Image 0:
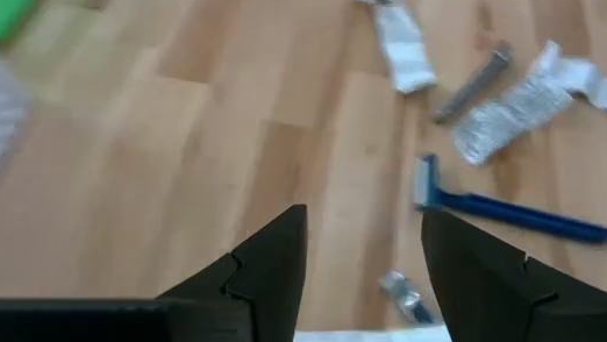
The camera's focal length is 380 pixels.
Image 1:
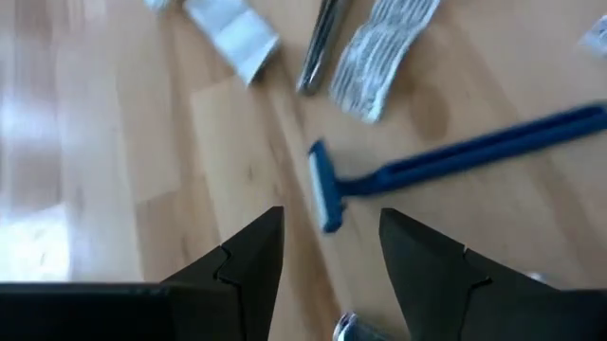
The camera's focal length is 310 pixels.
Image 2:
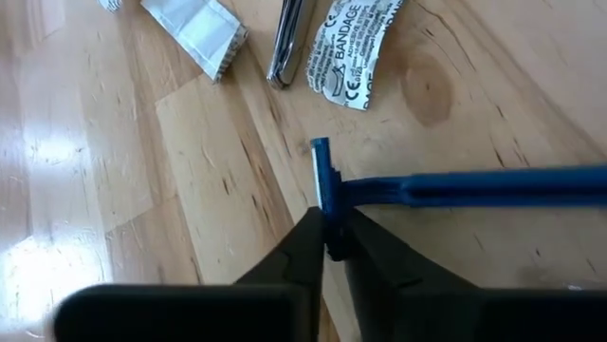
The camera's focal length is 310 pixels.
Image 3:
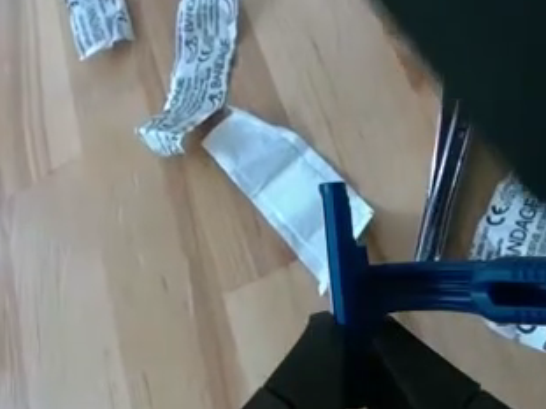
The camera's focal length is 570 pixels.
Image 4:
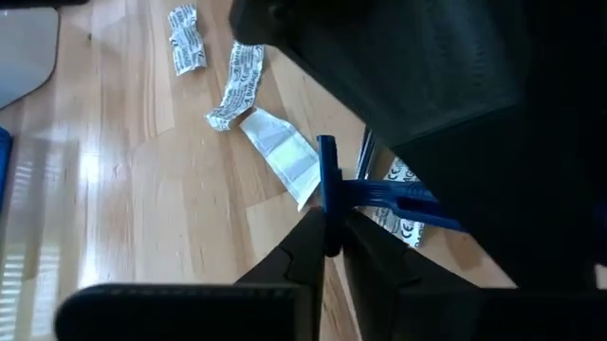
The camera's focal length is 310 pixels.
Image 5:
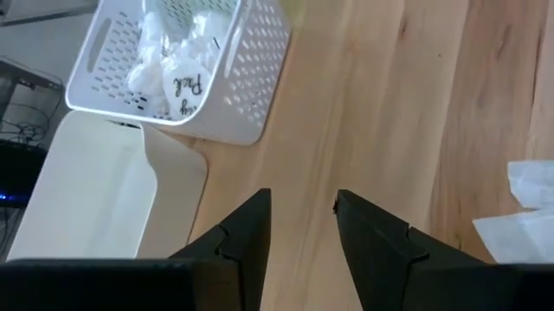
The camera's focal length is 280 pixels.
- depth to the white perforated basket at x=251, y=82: 22 centimetres
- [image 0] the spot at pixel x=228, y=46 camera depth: 26 centimetres
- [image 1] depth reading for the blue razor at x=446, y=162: 12 centimetres
